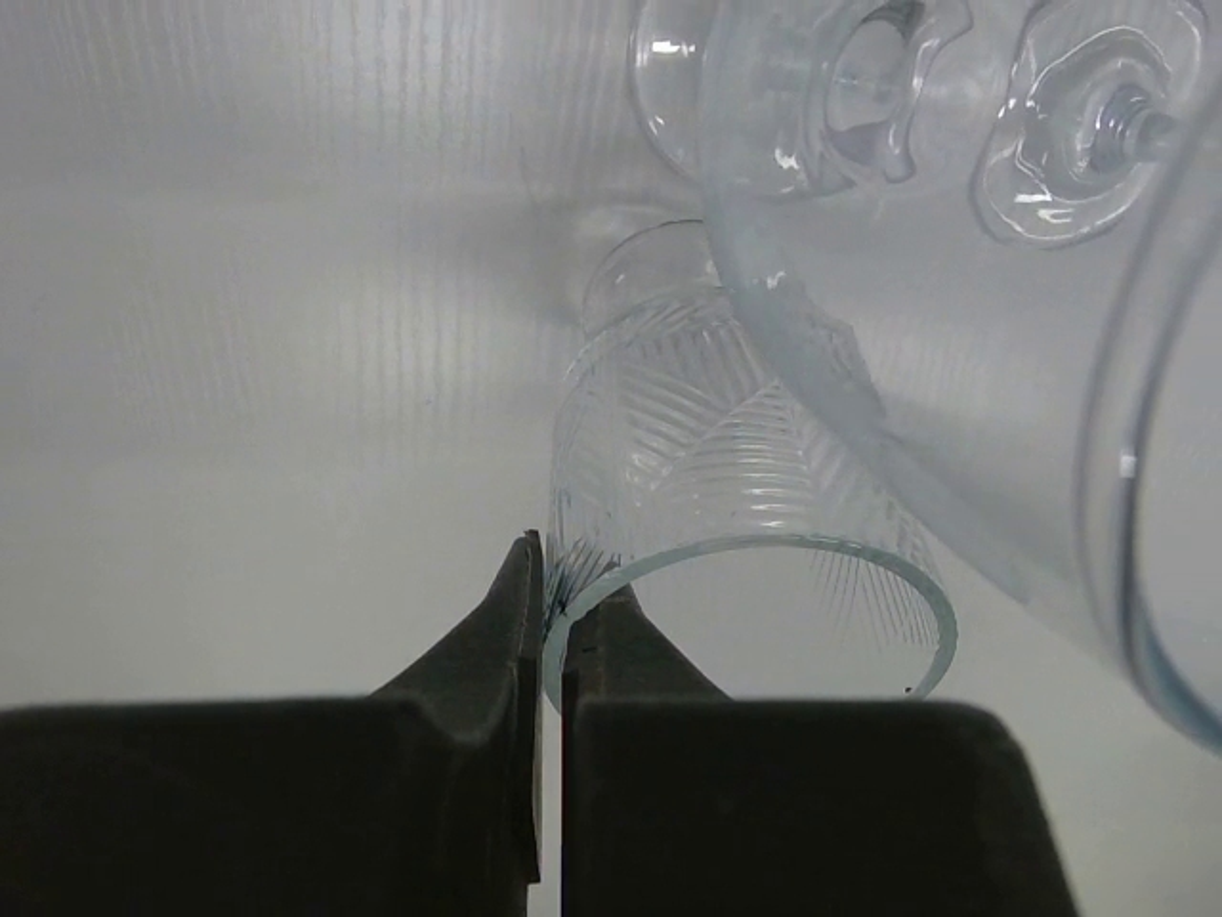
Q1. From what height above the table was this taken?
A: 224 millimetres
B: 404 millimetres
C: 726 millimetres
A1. A: 224 millimetres

